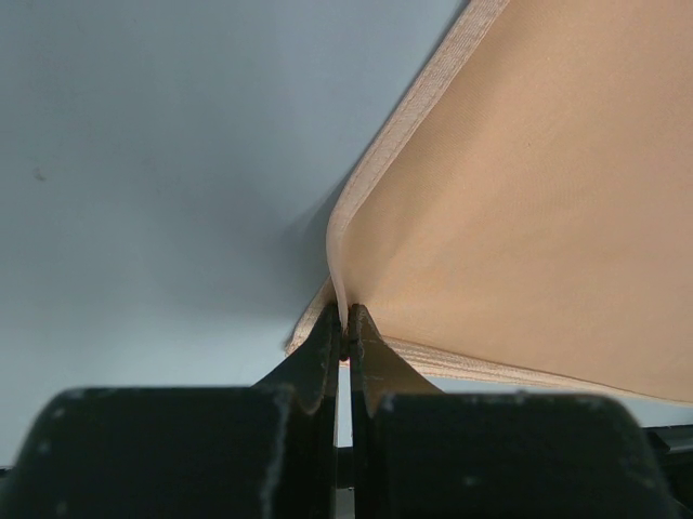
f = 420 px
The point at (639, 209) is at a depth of 6.6 inches.
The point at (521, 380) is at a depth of 9.1 inches.
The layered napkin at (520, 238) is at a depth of 6.4 inches.
